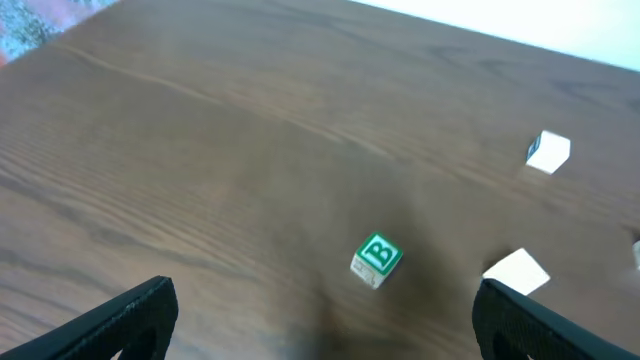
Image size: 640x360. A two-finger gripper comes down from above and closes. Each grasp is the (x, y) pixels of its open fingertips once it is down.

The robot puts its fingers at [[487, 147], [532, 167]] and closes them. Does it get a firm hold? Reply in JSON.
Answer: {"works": false, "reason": "slips"}

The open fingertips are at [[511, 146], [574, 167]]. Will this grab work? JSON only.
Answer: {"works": true}

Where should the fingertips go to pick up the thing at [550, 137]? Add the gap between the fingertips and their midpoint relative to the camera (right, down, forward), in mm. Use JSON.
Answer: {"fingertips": [[520, 148], [566, 165]], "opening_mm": 53, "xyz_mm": [256, -27, 375]}

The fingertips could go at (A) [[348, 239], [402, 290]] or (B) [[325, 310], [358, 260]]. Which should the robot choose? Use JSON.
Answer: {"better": "A", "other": "finger_hits_object"}

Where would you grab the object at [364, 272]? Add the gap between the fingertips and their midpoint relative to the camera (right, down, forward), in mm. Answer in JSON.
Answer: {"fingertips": [[349, 245], [399, 283]], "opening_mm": 53, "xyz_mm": [44, 73, 282]}

